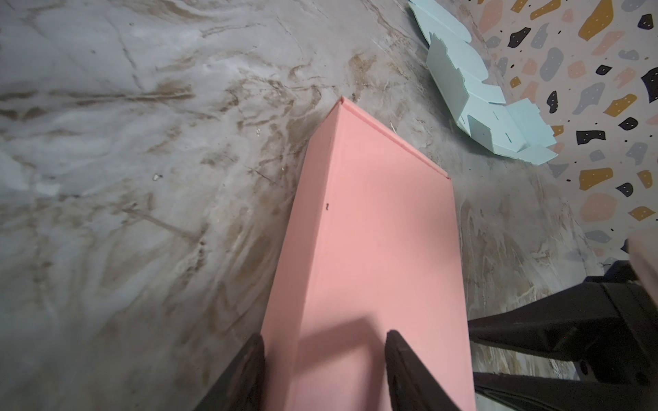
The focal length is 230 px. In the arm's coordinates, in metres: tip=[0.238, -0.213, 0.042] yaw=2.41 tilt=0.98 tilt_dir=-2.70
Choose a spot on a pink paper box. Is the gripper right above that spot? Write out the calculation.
Pink paper box: pixel (368, 276)
Where the gripper would land: (322, 350)
Offset right in the picture: about 0.017 m
Offset up in the picture: about 0.027 m
Picture right, in the arm's axes = (cos(yaw), sin(yaw)) = (cos(2.41), sin(2.41)) = (-0.744, 0.668)
Picture up, in the arm's axes = (-sin(yaw), cos(yaw)) = (-0.668, -0.744)
Move = offset right * picture right + offset up * picture up = 0.017 * (-0.744, 0.668) + 0.027 * (-0.668, -0.744) = (-0.031, -0.009) m
Target = tip + move = (0.238, -0.213) + (-0.031, -0.009) = (0.207, -0.222) m
Length of the move = sqrt((-0.031)^2 + (-0.009)^2) = 0.032 m
Lined up (within 0.02 m)? 0.032 >= 0.02, so no
